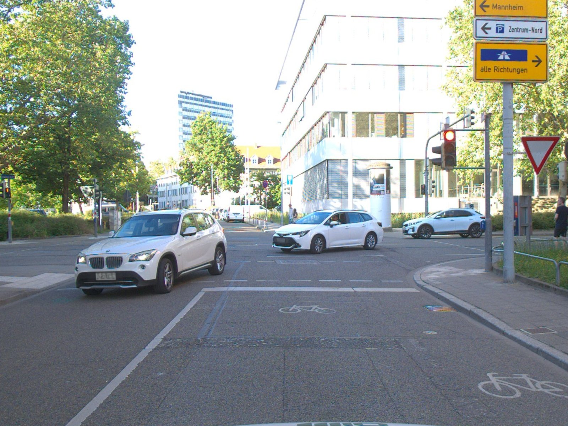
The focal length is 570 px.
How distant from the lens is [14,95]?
3603 cm

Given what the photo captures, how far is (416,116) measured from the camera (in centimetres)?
4756

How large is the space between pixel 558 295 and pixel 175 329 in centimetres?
623

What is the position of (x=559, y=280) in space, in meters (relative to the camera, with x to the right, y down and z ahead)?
(4.85, 1.14, 9.86)

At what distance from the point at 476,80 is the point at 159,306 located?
696cm

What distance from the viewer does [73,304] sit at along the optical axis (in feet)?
34.2

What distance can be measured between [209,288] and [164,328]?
3725 millimetres

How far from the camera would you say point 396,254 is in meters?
19.0

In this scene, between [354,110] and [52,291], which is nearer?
[52,291]

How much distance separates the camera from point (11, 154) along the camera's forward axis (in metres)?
33.0

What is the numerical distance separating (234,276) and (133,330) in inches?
229

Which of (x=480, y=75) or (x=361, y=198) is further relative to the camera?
(x=361, y=198)

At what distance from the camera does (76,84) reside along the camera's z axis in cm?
3462

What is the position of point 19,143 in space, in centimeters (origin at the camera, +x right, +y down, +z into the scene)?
(-1408, -352, 3128)

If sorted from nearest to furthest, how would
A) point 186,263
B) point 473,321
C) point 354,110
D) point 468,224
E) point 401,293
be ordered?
point 473,321
point 401,293
point 186,263
point 468,224
point 354,110

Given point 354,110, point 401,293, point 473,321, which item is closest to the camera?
point 473,321

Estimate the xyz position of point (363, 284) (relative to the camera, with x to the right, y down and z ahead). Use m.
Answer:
(1.68, 1.44, 12.03)

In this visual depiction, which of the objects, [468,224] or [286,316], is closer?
[286,316]

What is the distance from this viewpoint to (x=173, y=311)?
8987 millimetres

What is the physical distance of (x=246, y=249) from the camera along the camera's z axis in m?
21.9

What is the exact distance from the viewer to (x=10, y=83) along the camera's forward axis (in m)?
29.5

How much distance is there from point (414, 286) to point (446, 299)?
5.39 ft

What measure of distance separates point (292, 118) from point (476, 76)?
212 ft
